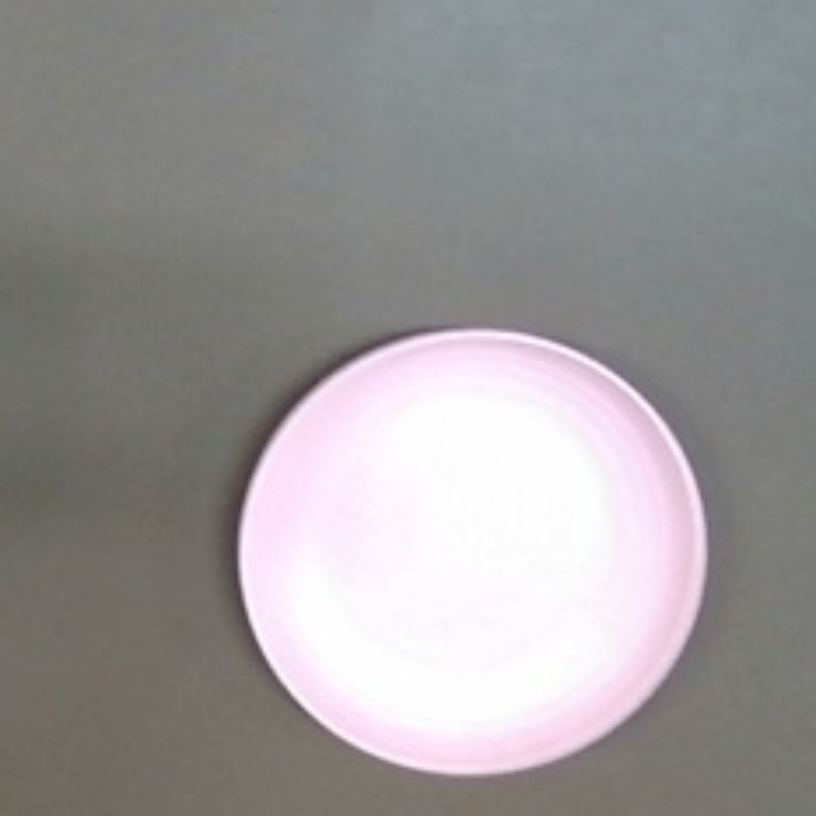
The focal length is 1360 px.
Would the pink plate go between two walls 30 cm apart?
=> yes
